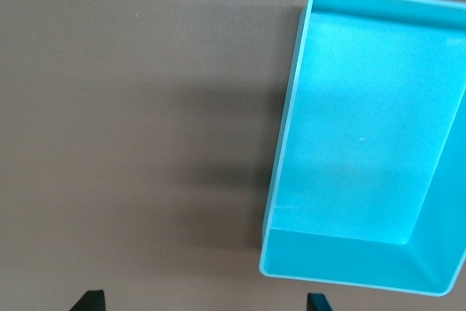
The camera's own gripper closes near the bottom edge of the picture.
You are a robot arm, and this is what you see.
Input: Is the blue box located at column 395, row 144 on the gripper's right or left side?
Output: right
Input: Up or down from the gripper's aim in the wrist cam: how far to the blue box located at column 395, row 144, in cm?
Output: up by 6.8 centimeters
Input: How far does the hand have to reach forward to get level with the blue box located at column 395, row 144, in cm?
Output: 30.0 centimeters
